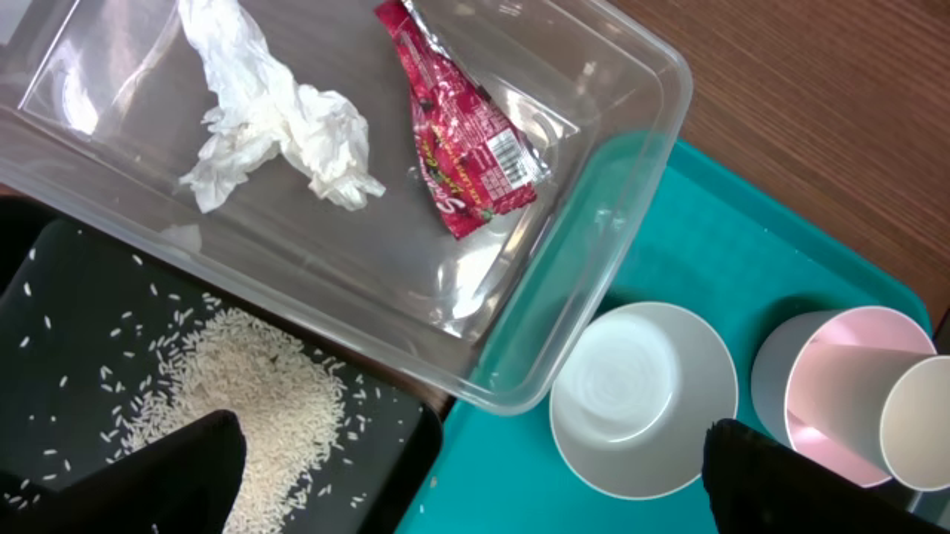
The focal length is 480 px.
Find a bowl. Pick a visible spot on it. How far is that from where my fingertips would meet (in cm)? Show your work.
Where the fingertips would meet: pixel (470, 439), depth ≈ 9.5 cm
Bowl: pixel (644, 390), depth ≈ 33.2 cm
Ahead = object depth - fingertip depth = 33.2 - 9.5 = 23.7 cm
Right of the fingertips ≈ 11.8 cm
Down from the fingertips ≈ 5.1 cm
Total distance = √(ahead² + right² + down²) = √(23.7² + 11.8² + 5.1²) = 27.0 cm
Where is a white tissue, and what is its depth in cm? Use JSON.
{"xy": [275, 117], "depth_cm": 23.9}
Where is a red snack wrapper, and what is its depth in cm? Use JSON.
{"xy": [480, 162], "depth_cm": 28.4}
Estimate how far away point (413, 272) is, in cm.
30.9
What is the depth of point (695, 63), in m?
0.33
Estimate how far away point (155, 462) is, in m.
0.07
